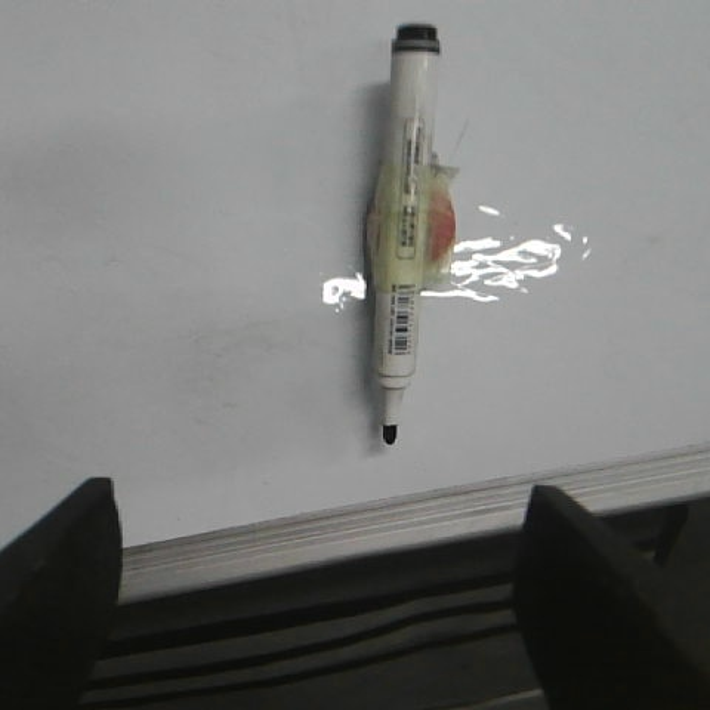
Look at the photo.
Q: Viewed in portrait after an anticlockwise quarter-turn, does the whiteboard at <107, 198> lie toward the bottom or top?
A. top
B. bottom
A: B
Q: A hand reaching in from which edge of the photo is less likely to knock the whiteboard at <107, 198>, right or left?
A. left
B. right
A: B
